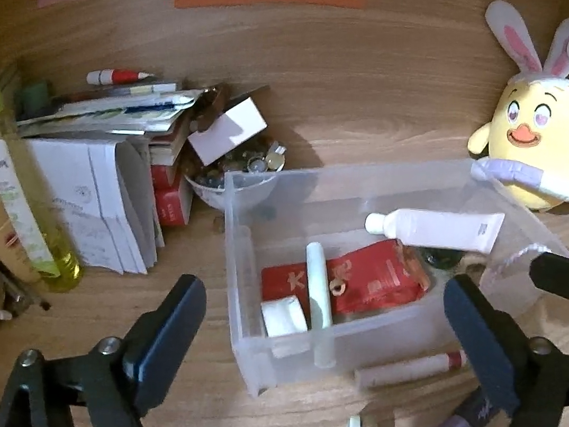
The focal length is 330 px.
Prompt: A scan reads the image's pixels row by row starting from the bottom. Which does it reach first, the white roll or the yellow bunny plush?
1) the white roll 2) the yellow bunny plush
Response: 1

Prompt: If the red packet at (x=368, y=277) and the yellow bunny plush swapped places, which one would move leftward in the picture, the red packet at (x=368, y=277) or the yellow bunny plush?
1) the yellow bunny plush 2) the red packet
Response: 1

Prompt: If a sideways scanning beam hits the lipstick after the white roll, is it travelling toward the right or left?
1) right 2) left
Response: 1

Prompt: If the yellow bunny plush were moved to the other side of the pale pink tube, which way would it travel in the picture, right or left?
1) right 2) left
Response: 2

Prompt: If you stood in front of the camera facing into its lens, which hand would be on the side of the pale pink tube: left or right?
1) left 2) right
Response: 1

